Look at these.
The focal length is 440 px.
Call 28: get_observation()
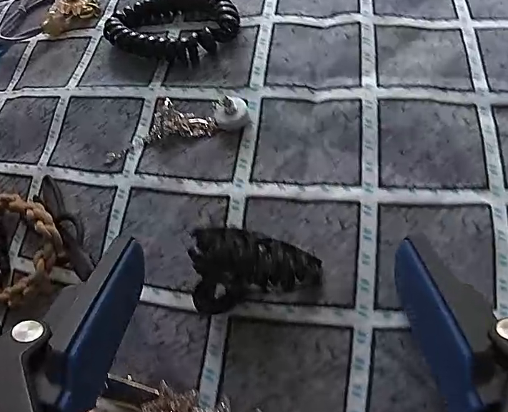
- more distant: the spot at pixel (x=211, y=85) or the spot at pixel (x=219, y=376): the spot at pixel (x=211, y=85)
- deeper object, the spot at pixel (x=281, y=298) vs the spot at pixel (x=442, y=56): the spot at pixel (x=442, y=56)
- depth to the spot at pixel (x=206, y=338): 129 mm
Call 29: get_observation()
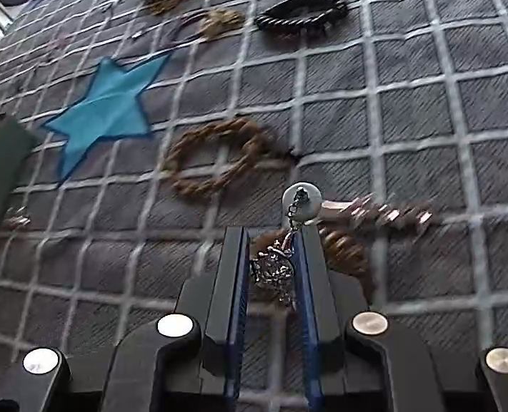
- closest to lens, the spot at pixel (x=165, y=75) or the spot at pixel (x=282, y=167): the spot at pixel (x=282, y=167)
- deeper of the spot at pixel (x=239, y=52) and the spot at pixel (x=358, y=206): the spot at pixel (x=239, y=52)
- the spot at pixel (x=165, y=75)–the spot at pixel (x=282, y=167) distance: 134 mm
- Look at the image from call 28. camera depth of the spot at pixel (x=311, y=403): 115 mm
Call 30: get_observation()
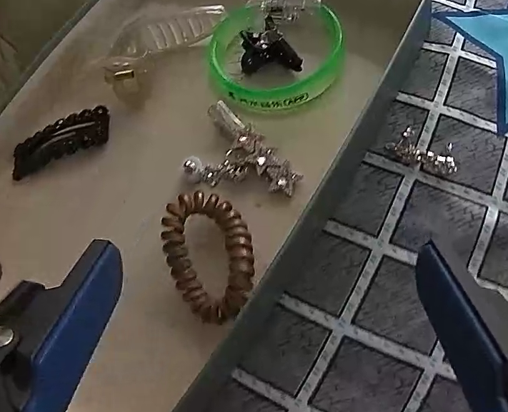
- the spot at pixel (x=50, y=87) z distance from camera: 268 mm
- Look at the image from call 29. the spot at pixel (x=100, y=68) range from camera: 349 mm
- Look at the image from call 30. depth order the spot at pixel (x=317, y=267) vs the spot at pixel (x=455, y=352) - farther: the spot at pixel (x=317, y=267)
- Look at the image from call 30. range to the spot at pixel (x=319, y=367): 175 mm
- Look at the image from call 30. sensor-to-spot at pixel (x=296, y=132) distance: 216 mm
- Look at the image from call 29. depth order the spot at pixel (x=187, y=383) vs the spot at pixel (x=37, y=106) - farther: the spot at pixel (x=37, y=106)
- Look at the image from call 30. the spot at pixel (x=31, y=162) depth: 252 mm
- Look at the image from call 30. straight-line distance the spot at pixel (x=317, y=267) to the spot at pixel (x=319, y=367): 45 mm
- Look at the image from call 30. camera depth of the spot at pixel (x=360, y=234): 192 mm
